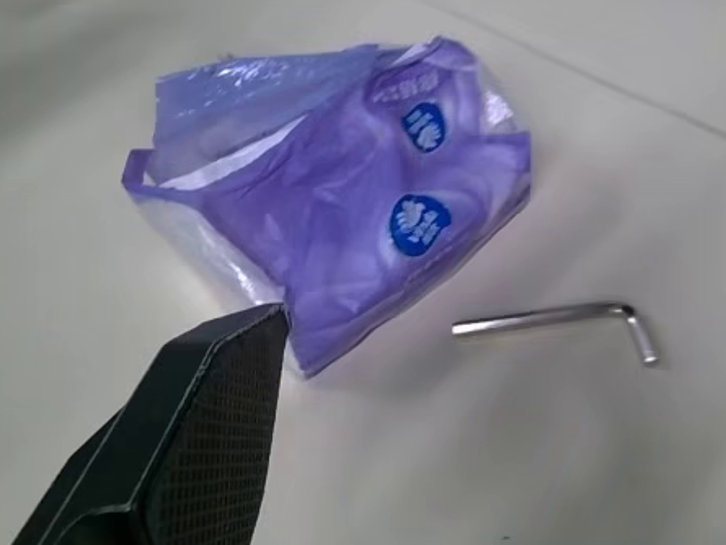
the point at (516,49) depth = 331 mm.
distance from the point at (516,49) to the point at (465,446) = 219 mm.
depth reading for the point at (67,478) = 63 mm.
